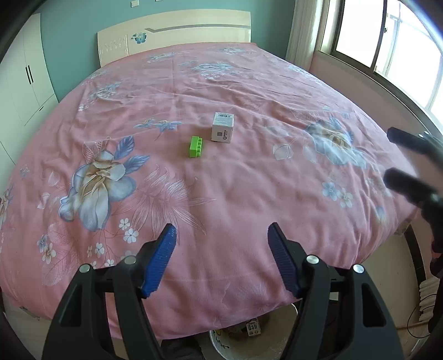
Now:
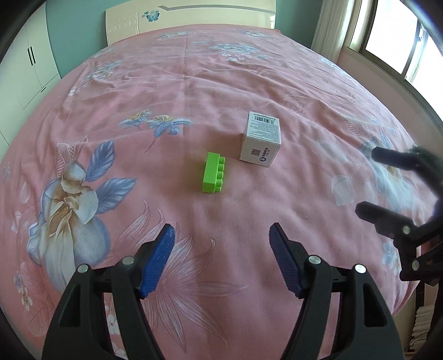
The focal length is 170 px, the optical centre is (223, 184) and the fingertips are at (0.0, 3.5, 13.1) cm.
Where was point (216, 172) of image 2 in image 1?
[196, 145]
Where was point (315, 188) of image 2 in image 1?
[261, 151]
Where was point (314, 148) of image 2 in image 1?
[261, 130]
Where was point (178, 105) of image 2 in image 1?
[173, 114]
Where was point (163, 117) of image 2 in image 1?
[164, 121]
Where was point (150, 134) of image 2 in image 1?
[157, 130]
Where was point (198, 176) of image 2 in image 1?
[187, 150]
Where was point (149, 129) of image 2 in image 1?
[156, 128]
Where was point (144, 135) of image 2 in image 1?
[153, 131]
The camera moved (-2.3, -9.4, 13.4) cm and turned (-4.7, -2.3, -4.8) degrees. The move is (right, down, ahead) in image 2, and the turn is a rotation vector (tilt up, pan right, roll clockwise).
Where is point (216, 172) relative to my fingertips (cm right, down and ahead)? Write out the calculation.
In image 1: (196, 145)
Lens distortion: small
Corrected for the turn = (196, 145) rotated by (4.7, 2.3, 4.8) degrees = (206, 128)
Shift in y = 128 - 172 = -44 px
Pixels from centre = 128 - 184 = -56 px
Depth = (focal length * move down - pixels from centre * move ahead) / shift = (170 * (-9.4) - (-56) * 13.4) / (-44) = (-1598 - (-750.4)) / (-44) = -847.6 / (-44) = 19.3 cm
Right of the camera = (x - centre x) * depth / focal length = (216 - 223) * 19.3 / 170 = -0.8 cm
Down from the camera = (y - centre y) * depth / focal length = (172 - 184) * 19.3 / 170 = -1.4 cm
From the fingertips = (right, down, depth) - fingertips = (-0.8, -1.4, 19.3) - (0.0, 3.5, 13.1) = (-0.8, -4.9, 6.2) cm
Is that point where the fingertips would close? no
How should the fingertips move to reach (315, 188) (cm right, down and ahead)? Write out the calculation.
In image 1: (261, 151)
Lens distortion: significant, but it mostly cancels in the depth
Corrected for the turn = (261, 151) rotated by (4.7, 2.3, 4.8) degrees = (272, 140)
Shift in y = 140 - 188 = -48 px
Pixels from centre = 140 - 184 = -44 px
Depth = (focal length * move down - pixels from centre * move ahead) / shift = (170 * (-9.4) - (-44) * 13.4) / (-48) = (-1598 - (-589.6)) / (-48) = -1008.4 / (-48) = 21.0 cm
Right of the camera ≈ 12.8 cm
Down from the camera ≈ 0.6 cm
From the fingertips = (right, down, depth) - fingertips = (12.8, 0.6, 21.0) - (0.0, 3.5, 13.1) = (12.8, -2.9, 7.9) cm
Is that point where the fingertips would close? no
